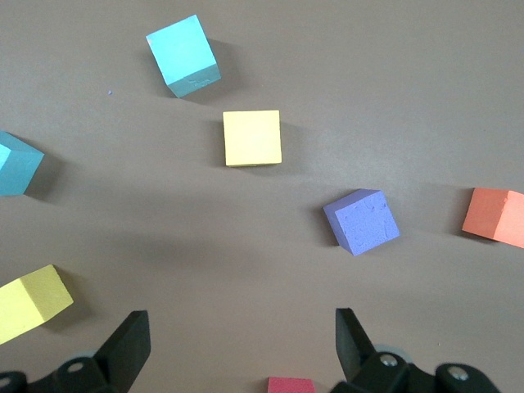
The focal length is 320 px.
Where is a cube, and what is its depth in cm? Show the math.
Position in the image: (181, 48)
Endpoints: (160, 68), (209, 46)
Apparent span = √((209 − 160)² + (68 − 46)²) = 54 px
Actual span ≈ 6.0 cm
Depth = focal length × actual span ÷ apparent span = 320 × 6.0 ÷ 54 = 35.6 cm
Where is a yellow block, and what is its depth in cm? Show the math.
Position in the image: (31, 299)
Endpoints: (15, 280), (38, 325)
Apparent span = √((38 − 15)² + (325 − 280)²) = 51 px
Actual span ≈ 5.8 cm
Depth = focal length × actual span ÷ apparent span = 320 × 5.8 ÷ 51 = 36.4 cm
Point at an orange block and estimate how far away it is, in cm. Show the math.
Position in the image: (495, 212)
Endpoints: (492, 238), (506, 190)
Apparent span = √((506 − 492)² + (238 − 190)²) = 50 px
Actual span ≈ 6.0 cm
Depth = focal length × actual span ÷ apparent span = 320 × 6.0 ÷ 50 = 38.4 cm
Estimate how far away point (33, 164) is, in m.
0.400
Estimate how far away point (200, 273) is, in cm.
42.5
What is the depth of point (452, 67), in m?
0.420
